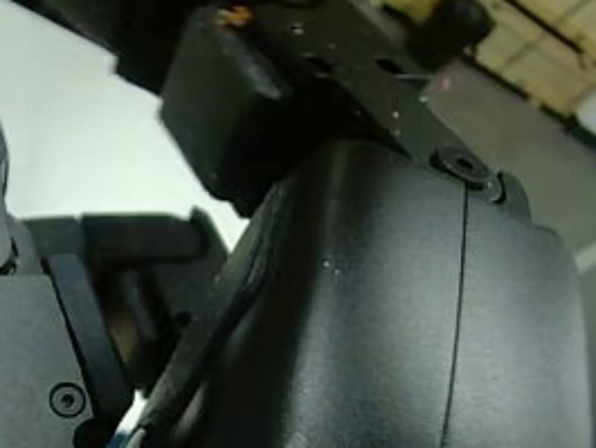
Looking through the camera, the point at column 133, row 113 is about 44.5 cm away.
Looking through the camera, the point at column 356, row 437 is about 6.1 cm away.
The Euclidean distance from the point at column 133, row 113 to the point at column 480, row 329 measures 40.1 cm.
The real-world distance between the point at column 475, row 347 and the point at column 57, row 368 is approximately 4.6 cm.
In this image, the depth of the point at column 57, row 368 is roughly 7.8 cm.
